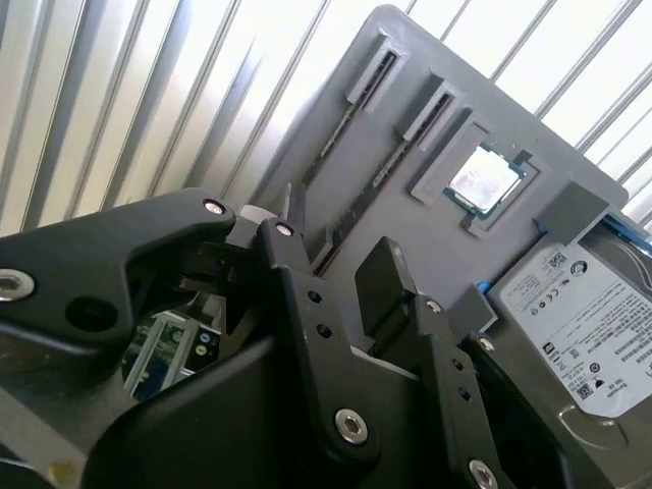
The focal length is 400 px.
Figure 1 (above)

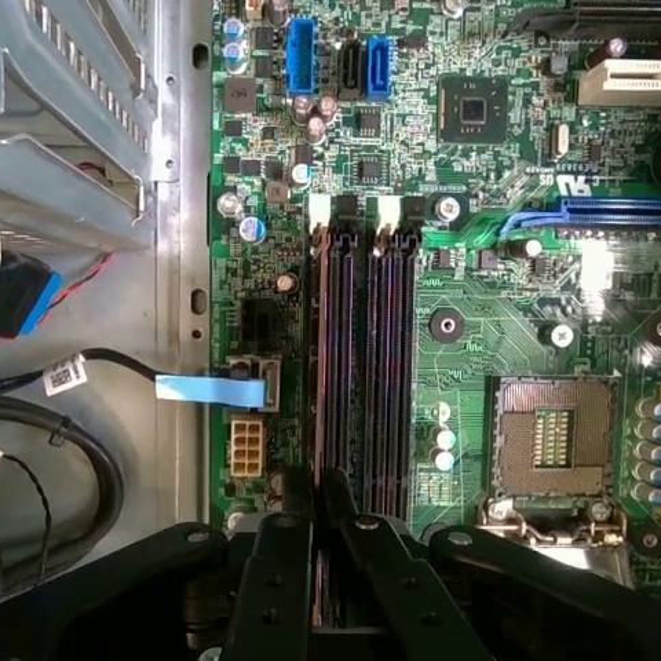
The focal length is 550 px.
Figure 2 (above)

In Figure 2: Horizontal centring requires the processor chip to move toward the left.
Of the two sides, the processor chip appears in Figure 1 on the right.
